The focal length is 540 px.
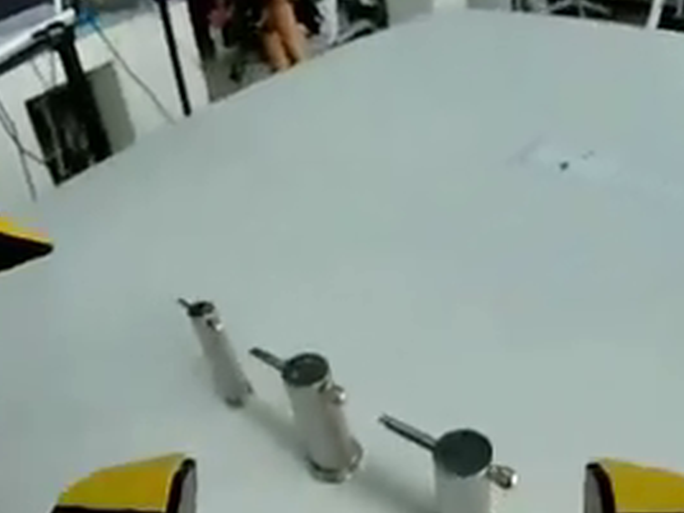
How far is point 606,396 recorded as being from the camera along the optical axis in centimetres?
23.9

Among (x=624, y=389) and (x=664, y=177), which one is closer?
(x=624, y=389)

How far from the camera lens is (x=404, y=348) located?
294 mm

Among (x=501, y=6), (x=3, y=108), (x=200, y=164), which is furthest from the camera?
(x=501, y=6)

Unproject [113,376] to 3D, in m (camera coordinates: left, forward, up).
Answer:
(0.140, 0.306, -0.074)

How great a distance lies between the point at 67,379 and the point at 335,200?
24.8 cm

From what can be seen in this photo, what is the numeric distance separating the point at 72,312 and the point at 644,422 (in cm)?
37.4

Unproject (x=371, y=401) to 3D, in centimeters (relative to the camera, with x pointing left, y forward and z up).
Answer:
(-1.4, 26.7, -7.3)

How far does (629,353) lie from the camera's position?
257 mm

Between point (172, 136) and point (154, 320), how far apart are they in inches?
14.04

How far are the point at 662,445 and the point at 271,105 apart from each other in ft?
1.91

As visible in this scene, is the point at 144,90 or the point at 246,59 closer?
the point at 144,90

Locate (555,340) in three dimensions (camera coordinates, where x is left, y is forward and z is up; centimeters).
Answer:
(-11.5, 27.7, -4.7)

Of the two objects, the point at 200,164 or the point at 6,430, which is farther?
the point at 200,164

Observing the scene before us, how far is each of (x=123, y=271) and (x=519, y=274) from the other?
0.29 m

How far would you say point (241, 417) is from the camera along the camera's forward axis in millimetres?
270

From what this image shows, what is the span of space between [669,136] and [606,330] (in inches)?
11.42

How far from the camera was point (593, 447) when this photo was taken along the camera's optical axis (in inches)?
8.58

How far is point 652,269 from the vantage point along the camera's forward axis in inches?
12.08

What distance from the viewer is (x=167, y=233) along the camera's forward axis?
1.434 ft

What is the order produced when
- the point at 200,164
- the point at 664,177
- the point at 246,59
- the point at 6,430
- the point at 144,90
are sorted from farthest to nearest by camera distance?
1. the point at 246,59
2. the point at 144,90
3. the point at 200,164
4. the point at 664,177
5. the point at 6,430

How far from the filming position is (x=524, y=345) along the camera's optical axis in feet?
0.91

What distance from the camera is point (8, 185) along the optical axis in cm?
172.7
